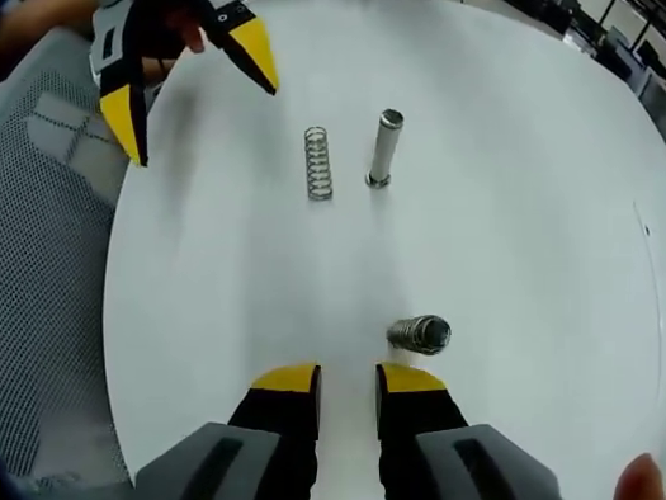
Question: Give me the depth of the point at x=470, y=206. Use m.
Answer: Around 0.166m

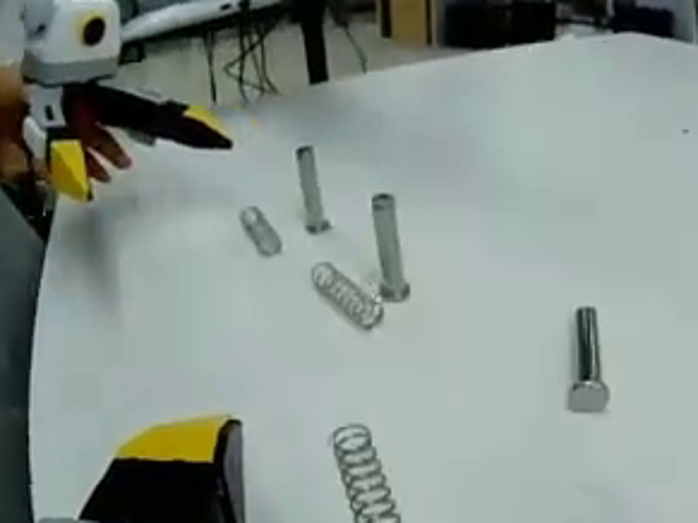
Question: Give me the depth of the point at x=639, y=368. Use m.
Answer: Around 0.192m

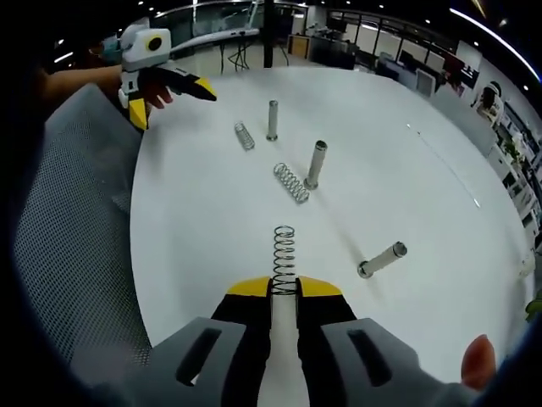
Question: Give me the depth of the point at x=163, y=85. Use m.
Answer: Around 0.206m

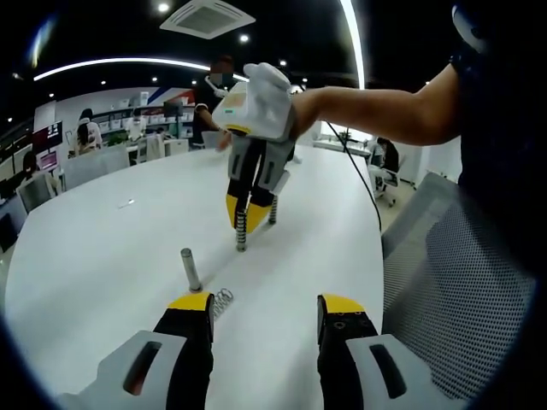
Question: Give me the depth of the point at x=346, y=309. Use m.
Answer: Around 0.087m

